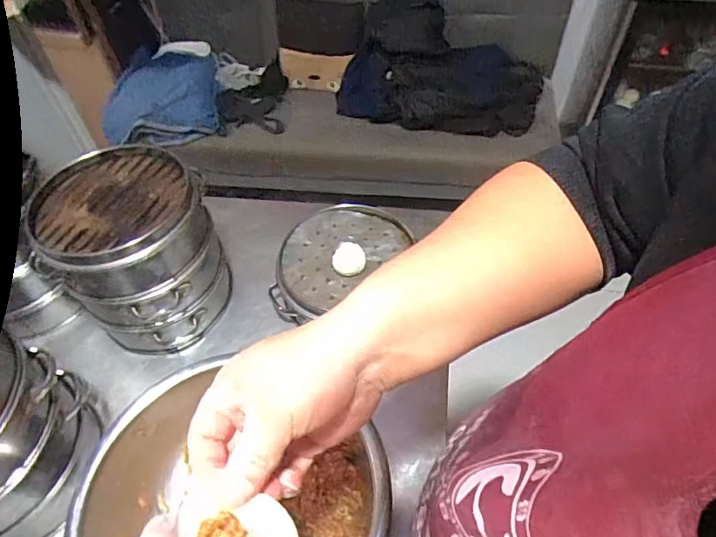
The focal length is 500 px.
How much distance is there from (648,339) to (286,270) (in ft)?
1.628

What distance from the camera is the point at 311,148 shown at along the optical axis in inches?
66.02

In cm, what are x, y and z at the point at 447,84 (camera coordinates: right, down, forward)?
(31.9, -65.5, 179.2)

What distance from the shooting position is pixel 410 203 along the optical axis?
179.4cm

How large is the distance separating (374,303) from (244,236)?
1.853ft

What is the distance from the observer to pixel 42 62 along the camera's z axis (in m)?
0.960

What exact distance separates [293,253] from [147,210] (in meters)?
0.193

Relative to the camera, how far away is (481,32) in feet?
6.008

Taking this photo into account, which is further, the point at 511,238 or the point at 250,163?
the point at 250,163

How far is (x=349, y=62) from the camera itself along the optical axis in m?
1.761

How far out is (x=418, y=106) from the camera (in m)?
1.623

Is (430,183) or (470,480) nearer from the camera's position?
(470,480)

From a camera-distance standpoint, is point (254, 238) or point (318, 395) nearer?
point (318, 395)

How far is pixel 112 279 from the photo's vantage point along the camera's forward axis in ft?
1.872

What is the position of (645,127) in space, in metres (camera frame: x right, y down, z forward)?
(0.166, -0.081, 0.292)

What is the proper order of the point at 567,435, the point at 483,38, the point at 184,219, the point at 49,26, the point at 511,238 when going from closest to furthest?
the point at 567,435
the point at 511,238
the point at 184,219
the point at 49,26
the point at 483,38

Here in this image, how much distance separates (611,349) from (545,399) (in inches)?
1.95

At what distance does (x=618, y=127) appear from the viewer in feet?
1.028

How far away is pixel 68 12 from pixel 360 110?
0.992 metres

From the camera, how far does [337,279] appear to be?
0.658 metres

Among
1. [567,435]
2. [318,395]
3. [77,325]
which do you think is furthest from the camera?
[77,325]

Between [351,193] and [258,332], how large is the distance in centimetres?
117.0

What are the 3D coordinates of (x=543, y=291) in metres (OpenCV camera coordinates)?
(0.120, 0.015, 0.324)
